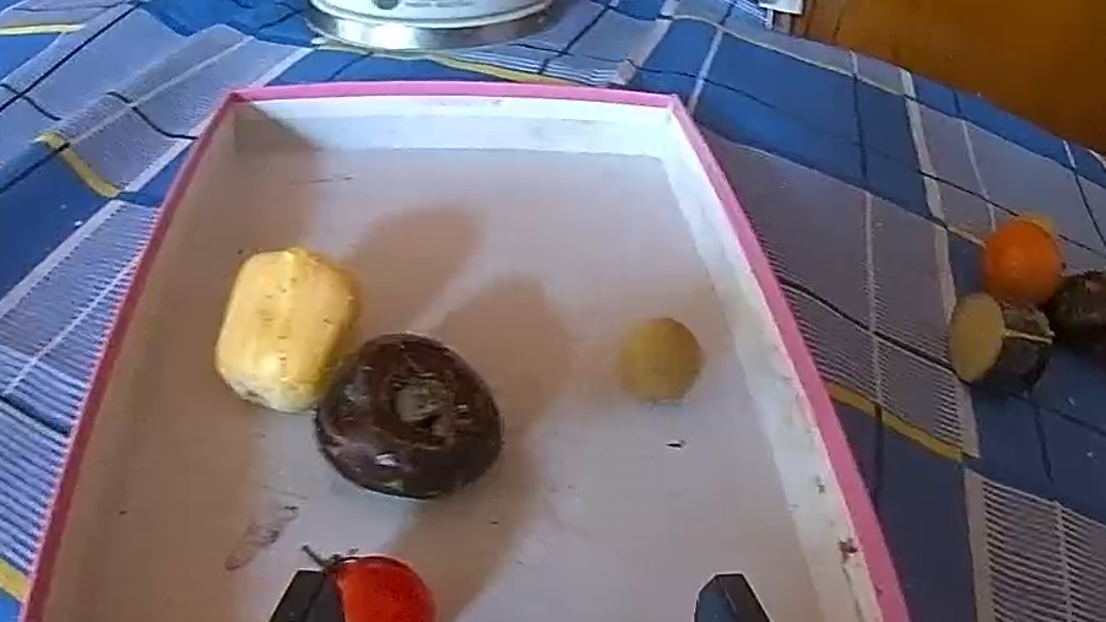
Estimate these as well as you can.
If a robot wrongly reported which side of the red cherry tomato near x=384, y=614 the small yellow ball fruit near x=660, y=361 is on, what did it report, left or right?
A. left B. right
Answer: A.
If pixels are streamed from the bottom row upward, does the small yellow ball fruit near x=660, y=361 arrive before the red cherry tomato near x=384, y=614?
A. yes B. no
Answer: B.
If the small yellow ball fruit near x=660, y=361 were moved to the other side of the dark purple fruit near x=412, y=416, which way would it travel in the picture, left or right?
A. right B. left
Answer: B.
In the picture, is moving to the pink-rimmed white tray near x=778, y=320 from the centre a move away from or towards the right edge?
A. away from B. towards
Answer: B.
